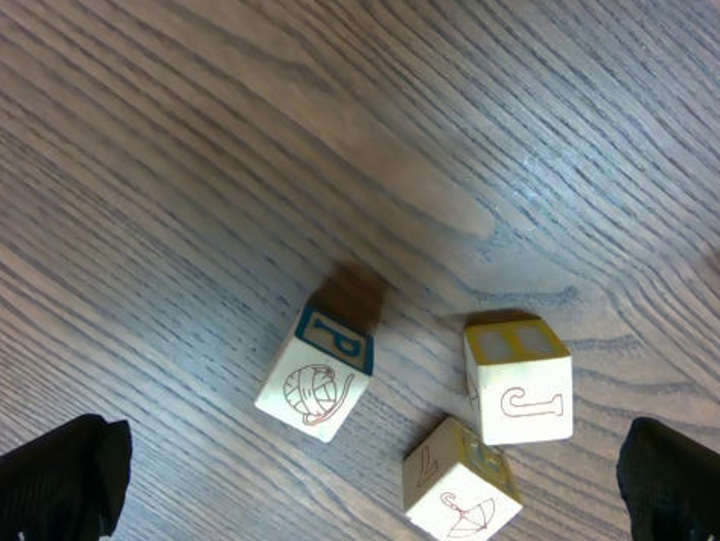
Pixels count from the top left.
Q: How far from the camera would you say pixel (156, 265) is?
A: 18.6 cm
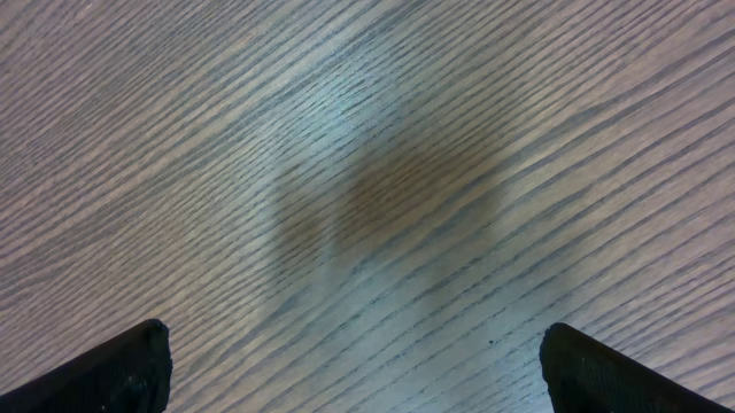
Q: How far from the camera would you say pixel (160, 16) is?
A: 17.5 cm
